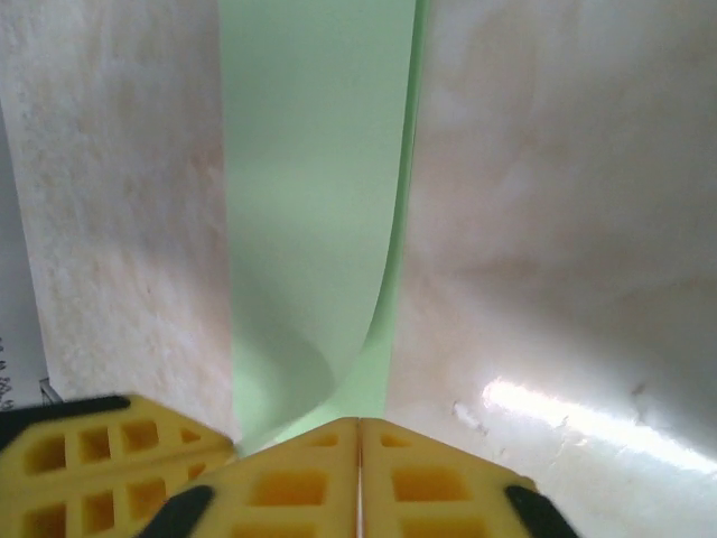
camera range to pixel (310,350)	179 millimeters
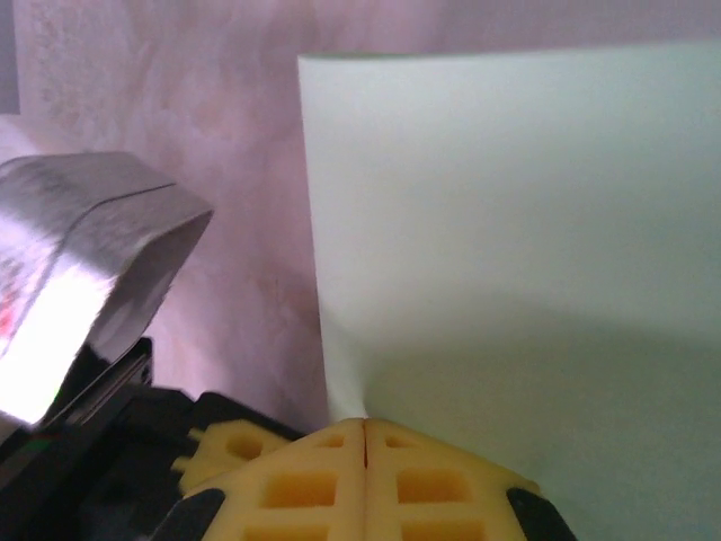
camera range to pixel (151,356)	155 millimeters
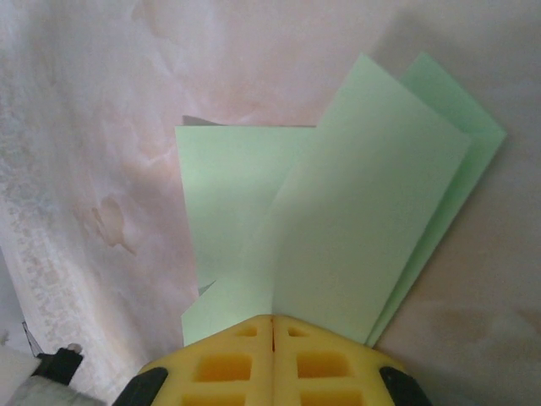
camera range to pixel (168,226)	122 millimeters
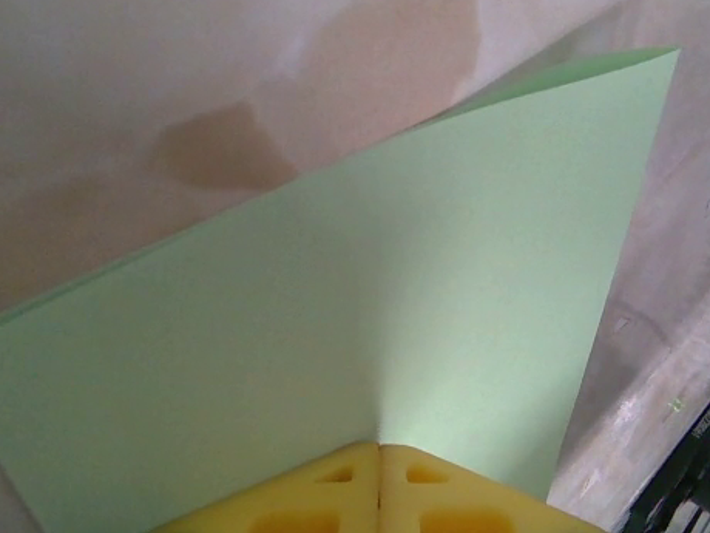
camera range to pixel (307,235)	63 millimeters
